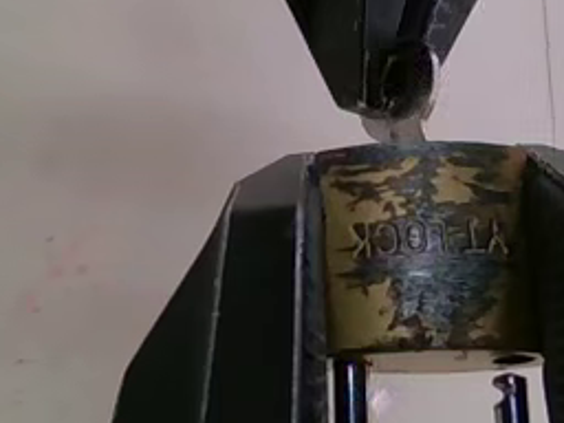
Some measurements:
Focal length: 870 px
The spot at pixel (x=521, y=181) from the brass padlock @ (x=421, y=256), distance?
Approximately 1.4 centimetres
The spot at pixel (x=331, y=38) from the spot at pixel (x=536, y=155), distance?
Approximately 2.8 centimetres
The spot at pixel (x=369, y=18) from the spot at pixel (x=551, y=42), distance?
Approximately 27.5 centimetres
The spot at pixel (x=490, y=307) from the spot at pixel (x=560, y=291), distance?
Approximately 0.9 centimetres
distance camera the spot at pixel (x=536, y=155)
Approximately 9.2 centimetres
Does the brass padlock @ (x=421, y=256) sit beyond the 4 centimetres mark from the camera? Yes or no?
Yes
